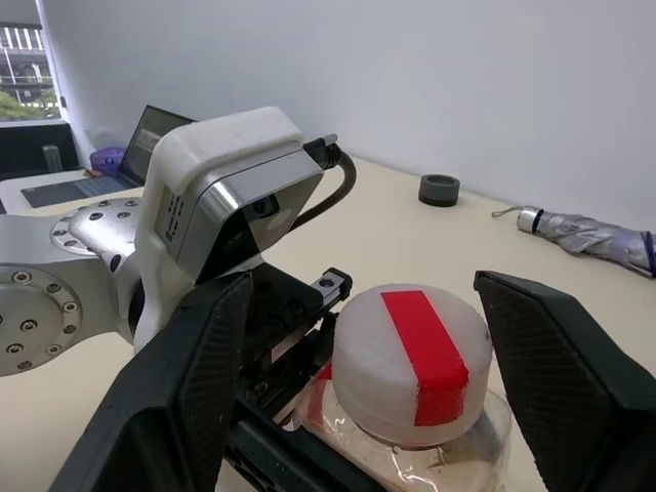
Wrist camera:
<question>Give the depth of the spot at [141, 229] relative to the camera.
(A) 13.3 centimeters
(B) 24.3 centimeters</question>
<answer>A</answer>
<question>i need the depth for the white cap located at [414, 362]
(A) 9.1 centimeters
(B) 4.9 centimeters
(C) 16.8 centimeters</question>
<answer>A</answer>
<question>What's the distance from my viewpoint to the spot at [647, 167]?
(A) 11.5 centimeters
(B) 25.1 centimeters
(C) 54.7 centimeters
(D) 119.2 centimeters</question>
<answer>C</answer>
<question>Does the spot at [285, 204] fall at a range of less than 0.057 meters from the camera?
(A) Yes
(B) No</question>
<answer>B</answer>
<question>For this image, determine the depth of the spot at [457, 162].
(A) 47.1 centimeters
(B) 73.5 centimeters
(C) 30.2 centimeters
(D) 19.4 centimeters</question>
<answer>B</answer>
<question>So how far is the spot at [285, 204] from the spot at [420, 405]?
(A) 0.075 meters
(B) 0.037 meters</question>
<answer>A</answer>
